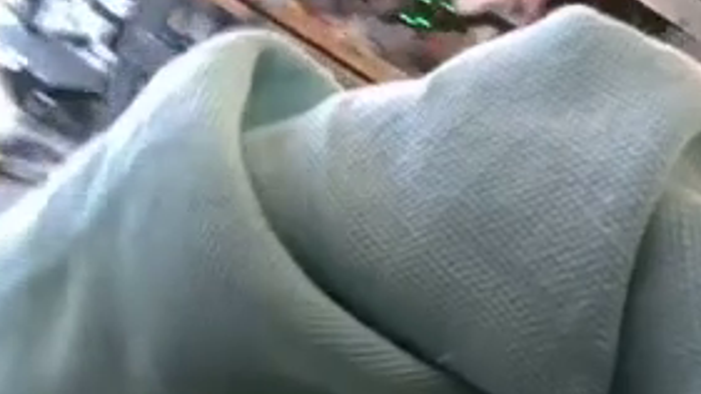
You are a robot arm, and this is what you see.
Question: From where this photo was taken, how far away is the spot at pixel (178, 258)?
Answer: Somewhere near 92 mm.

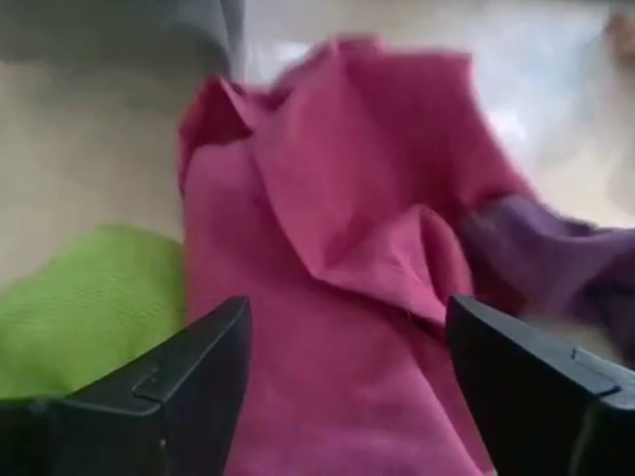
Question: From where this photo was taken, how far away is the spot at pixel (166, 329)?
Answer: Somewhere near 139 mm.

